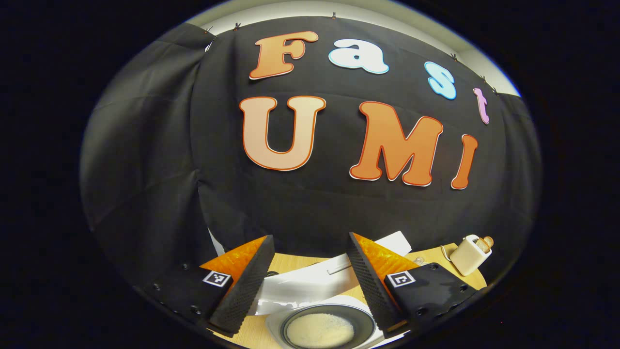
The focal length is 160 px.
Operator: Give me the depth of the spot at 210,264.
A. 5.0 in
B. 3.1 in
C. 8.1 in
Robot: B
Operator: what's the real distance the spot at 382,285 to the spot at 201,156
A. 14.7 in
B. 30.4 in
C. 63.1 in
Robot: B
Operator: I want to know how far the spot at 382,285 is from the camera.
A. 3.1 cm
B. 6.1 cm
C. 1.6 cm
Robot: B
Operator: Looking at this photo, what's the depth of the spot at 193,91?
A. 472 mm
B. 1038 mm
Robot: A
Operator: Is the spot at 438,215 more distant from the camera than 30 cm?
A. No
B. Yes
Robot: B
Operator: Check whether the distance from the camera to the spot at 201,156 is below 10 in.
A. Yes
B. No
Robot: B
